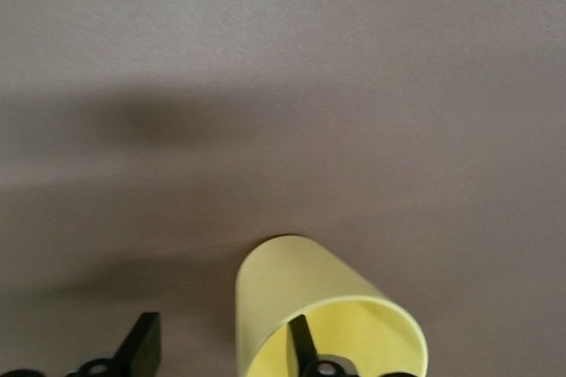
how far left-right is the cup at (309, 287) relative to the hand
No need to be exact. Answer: Roughly 3 cm right.
